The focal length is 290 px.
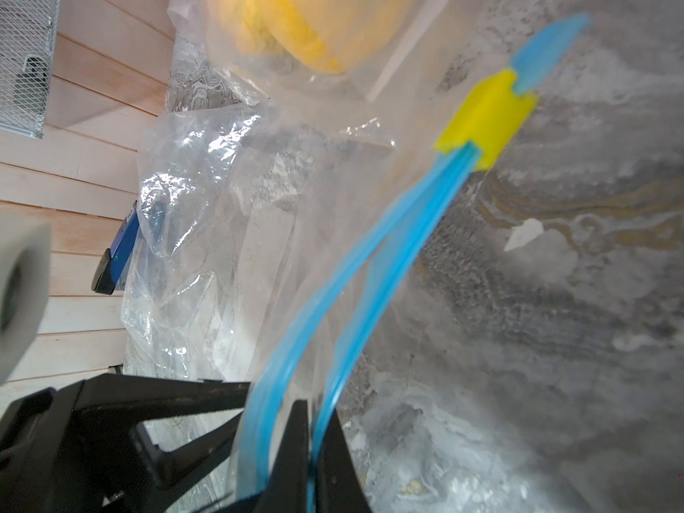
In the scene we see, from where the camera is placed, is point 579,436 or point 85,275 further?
point 85,275

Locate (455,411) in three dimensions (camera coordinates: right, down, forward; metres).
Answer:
(0.043, 0.056, 0.119)

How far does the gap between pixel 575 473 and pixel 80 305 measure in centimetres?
66.7

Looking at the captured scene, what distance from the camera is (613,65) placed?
0.319ft

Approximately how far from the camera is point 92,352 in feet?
1.661

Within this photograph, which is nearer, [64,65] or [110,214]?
[64,65]

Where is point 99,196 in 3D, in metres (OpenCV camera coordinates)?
(-0.426, -0.099, 0.451)

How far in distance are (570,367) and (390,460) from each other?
8.1cm

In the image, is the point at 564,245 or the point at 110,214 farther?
the point at 110,214

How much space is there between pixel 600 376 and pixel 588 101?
0.078m

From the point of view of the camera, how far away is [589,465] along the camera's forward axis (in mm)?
95

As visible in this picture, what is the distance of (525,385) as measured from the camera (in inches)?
4.17

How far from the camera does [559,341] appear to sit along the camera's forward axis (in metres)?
0.101

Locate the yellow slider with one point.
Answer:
(485, 120)

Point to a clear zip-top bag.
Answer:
(218, 248)

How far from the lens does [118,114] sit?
1.440ft

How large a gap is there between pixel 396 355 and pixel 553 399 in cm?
5.5

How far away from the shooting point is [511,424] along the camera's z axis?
0.108 meters

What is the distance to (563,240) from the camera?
102 mm
